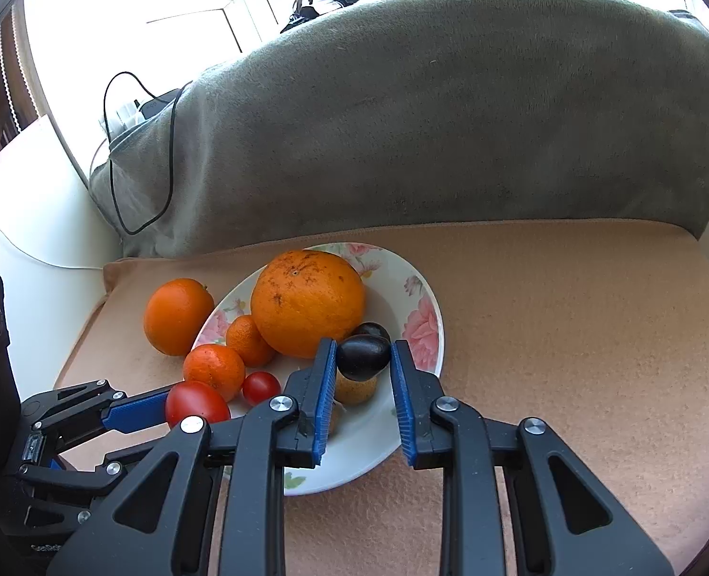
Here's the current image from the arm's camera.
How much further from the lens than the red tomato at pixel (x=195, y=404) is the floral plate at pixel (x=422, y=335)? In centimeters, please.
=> 4.2 cm.
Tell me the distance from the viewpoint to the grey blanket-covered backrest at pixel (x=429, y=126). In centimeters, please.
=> 16.1 cm.
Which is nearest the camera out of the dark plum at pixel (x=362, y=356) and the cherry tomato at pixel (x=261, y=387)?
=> The dark plum.
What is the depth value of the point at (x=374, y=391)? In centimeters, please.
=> 15.4 cm.
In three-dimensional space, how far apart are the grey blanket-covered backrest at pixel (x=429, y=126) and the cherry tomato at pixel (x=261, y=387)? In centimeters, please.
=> 19.3 cm.
